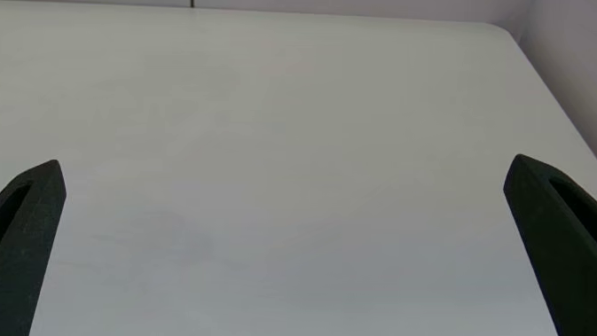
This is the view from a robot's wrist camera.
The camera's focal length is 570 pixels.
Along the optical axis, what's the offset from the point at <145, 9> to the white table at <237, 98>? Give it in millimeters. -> -141 millimeters
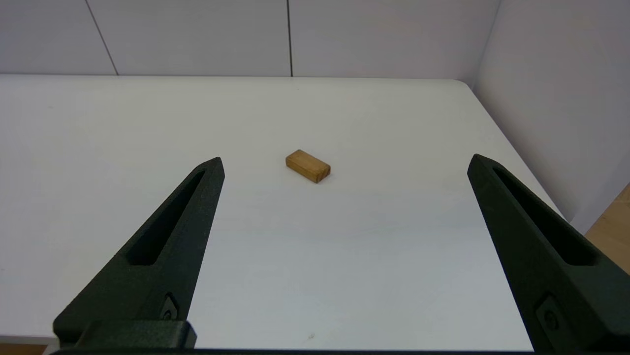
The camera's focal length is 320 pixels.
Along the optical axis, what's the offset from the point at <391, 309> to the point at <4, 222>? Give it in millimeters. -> 85 millimeters
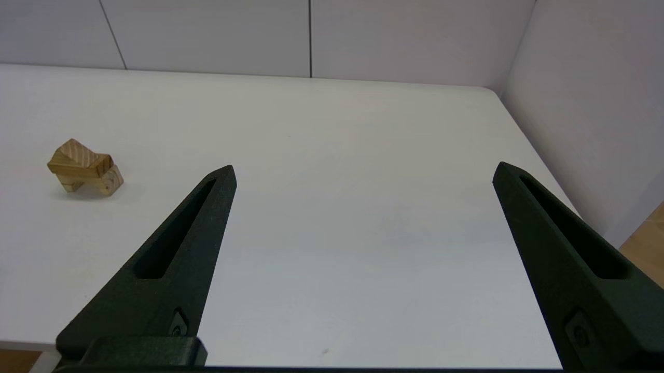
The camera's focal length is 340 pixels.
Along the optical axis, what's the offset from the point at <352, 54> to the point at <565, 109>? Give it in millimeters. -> -158 millimeters
